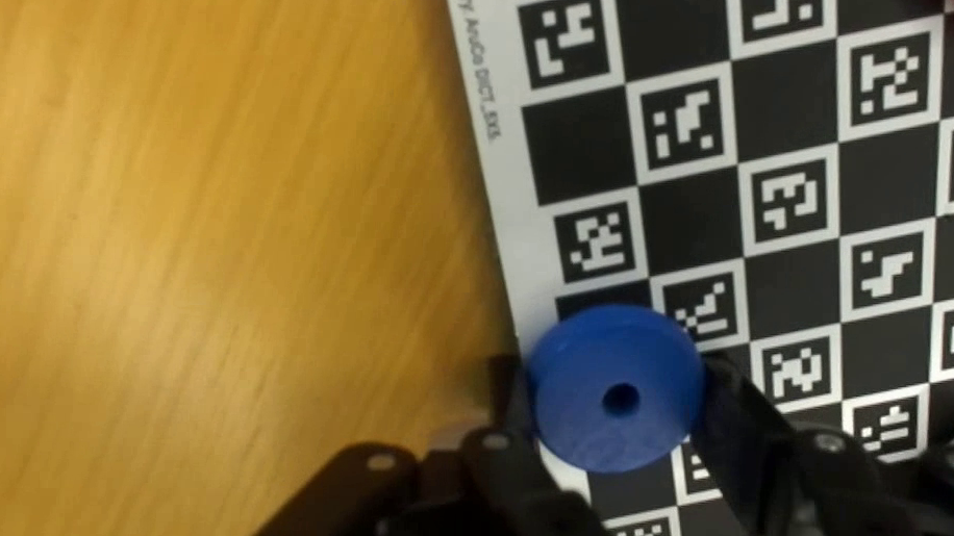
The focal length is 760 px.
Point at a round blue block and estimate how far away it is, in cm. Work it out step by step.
Position in the image: (613, 362)
Opposite edges: (605, 306), (630, 469)
Apparent span = √((630 − 605)² + (469 − 306)²) = 165 px
Actual span ≈ 3.5 cm
Depth = focal length × actual span / apparent span = 760 × 3.5 / 165 = 16.1 cm
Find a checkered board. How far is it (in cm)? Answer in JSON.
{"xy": [794, 159], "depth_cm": 15.1}
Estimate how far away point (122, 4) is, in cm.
13.5
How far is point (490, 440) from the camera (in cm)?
12.5
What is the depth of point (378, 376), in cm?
16.9
